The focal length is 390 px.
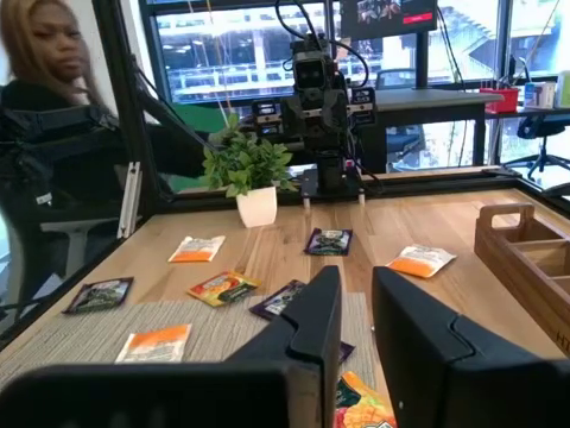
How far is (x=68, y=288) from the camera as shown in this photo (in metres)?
0.533

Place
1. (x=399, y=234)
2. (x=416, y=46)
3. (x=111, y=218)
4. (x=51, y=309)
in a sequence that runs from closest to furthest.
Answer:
(x=51, y=309), (x=399, y=234), (x=111, y=218), (x=416, y=46)

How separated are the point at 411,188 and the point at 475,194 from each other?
123 mm

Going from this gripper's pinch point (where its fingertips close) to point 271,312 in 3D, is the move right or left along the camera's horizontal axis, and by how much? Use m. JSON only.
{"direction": "left", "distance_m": 0.036}

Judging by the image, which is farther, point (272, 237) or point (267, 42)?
point (267, 42)

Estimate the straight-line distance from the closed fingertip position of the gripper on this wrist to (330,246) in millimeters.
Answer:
453

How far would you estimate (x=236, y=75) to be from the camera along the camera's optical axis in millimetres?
3134

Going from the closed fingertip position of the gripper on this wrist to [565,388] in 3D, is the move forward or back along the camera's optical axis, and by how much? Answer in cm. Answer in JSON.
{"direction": "back", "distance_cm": 7.5}

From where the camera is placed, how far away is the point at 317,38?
579 mm

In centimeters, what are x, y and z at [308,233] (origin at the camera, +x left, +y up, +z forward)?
(-3.9, -3.1, 61.6)

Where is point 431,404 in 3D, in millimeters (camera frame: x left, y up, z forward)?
(-24, -32, 61)

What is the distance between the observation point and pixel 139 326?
42.8cm

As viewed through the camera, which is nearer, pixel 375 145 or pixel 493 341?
pixel 493 341

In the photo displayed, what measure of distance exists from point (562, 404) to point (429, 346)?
0.029 meters

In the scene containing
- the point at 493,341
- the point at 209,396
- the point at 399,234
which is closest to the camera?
the point at 209,396

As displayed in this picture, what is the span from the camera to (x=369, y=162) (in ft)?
3.412

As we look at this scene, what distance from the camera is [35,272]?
577 millimetres

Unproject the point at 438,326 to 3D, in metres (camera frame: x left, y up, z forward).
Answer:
(-0.028, -0.020, 0.066)

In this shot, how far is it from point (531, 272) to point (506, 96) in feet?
7.302

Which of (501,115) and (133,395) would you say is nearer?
(133,395)

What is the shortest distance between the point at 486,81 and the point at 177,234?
123.50 inches

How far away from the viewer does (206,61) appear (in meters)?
3.126

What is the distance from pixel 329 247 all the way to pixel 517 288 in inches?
9.90

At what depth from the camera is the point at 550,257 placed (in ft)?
1.305

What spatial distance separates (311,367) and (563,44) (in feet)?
12.725

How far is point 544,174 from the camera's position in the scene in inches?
128.98

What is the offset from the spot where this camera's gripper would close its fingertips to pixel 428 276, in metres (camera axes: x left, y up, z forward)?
(-0.150, -0.056, 0.340)
